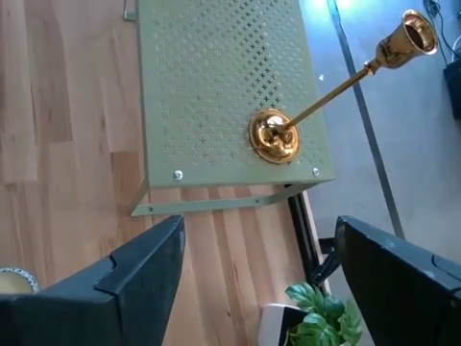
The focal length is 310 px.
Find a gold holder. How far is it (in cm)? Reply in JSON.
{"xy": [410, 42], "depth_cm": 19.7}
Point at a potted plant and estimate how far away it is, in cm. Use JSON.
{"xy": [323, 323], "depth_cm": 36.4}
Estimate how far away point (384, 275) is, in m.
0.08
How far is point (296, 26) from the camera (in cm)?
43.2
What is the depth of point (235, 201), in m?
0.49
